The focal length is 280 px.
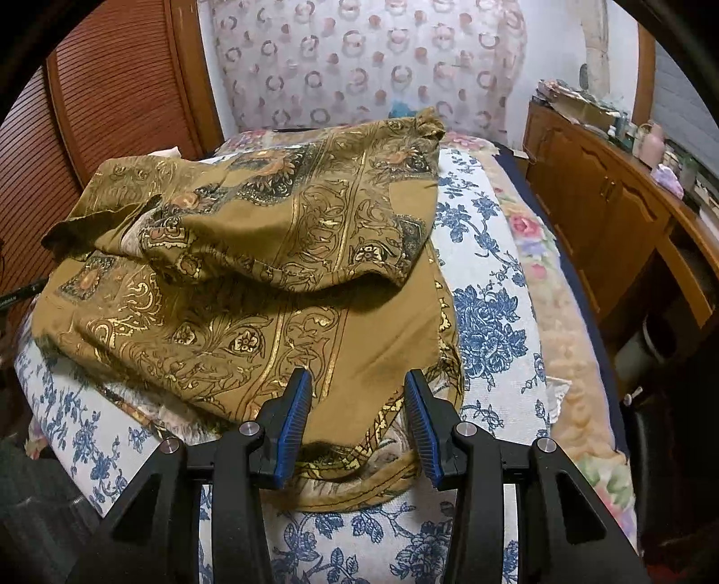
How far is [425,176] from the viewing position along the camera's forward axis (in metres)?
0.211

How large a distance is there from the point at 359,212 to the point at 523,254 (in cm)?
59.8

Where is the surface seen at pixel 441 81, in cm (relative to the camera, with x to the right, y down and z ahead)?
(57.3, -155.2, 138.9)

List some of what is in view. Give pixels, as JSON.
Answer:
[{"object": "brown wooden sideboard", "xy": [602, 193]}, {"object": "garment", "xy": [252, 279]}]

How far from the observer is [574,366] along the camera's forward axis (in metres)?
0.410

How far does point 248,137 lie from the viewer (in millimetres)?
1257

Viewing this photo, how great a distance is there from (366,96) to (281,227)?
80.73 inches

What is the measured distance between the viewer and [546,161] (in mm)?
1315

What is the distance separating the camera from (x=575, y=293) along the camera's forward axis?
20.38 inches

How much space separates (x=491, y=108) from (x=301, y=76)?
4.462 ft

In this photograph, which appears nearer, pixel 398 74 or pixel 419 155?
pixel 419 155

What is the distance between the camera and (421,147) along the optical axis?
227 millimetres

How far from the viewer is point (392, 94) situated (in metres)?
1.541

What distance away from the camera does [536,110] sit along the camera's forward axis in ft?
4.137

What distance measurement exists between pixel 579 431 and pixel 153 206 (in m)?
0.688

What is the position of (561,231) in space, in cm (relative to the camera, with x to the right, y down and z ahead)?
(116.4, -45.2, 126.9)

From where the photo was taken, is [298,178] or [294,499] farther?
[298,178]

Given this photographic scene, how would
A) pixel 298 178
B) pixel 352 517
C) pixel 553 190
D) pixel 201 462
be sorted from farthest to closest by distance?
pixel 553 190, pixel 298 178, pixel 352 517, pixel 201 462
